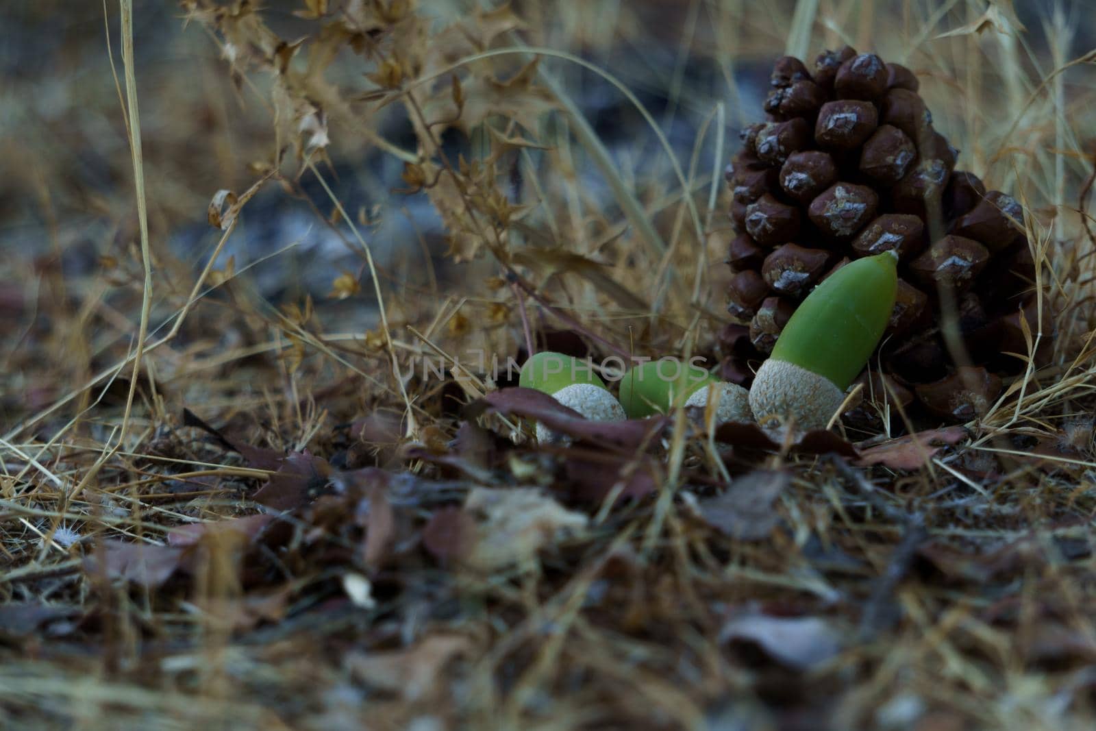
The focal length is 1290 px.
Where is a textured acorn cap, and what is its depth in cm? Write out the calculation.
Location: (584, 407)
Endpoints: (537, 429), (613, 396)
Size in the image = sqrt((613 - 537)**2 + (429 - 396)**2) = 83 px
True size ~ 1.7 cm
Distance = focal length * true size / size in the image = 1290 * 1.7 / 83 = 26.4 cm
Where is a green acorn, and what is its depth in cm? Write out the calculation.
Location: (827, 343)
Endpoints: (761, 420), (892, 251)
Size in the image = sqrt((892 - 761)**2 + (420 - 251)**2) = 214 px
True size ~ 4.2 cm
Distance = focal length * true size / size in the image = 1290 * 4.2 / 214 = 25.3 cm
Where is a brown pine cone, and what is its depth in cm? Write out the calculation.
Location: (865, 207)
Endpoints: (773, 69), (997, 394)
Size in the image = sqrt((997 - 773)**2 + (394 - 69)**2) = 395 px
True size ~ 8.2 cm
Distance = focal length * true size / size in the image = 1290 * 8.2 / 395 = 26.8 cm
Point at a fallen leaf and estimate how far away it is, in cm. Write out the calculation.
Location: (567, 418)
Endpoints: (470, 405), (652, 438)
Size in the image = sqrt((652 - 470)**2 + (438 - 405)**2) = 185 px
True size ~ 3.3 cm
Distance = focal length * true size / size in the image = 1290 * 3.3 / 185 = 23.0 cm
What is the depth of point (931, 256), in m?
0.26
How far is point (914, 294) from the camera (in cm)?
26.3
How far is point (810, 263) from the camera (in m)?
0.27
